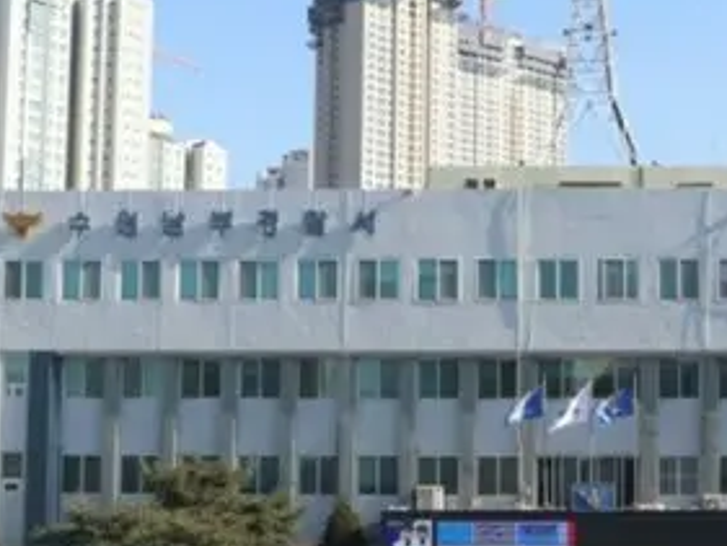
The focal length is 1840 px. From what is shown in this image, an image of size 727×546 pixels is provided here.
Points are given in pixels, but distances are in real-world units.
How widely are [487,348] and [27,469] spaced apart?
15828mm

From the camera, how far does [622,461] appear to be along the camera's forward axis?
59.7m

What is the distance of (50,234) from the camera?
62.4m

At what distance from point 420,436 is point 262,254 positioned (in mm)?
7878

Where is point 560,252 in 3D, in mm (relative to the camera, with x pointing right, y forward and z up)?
(6381, 59683, 675)

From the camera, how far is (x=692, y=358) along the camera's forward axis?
5932 centimetres

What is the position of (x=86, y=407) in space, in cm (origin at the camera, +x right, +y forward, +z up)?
(-917, 6252, -449)

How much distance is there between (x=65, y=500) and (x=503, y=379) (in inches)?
589

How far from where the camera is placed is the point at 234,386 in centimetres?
6163

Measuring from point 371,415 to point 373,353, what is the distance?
2.10 m

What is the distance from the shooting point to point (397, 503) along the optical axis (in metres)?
60.0

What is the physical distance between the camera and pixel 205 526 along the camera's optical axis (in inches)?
2080

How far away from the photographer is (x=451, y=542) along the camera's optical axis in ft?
181

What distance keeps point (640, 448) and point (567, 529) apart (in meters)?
6.24

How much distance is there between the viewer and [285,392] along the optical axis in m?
61.3

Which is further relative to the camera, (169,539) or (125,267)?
(125,267)

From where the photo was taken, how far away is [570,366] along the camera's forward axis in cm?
5986

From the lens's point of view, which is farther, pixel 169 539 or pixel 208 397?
pixel 208 397

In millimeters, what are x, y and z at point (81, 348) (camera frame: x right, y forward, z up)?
(-9224, 61802, -2480)

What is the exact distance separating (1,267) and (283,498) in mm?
13108
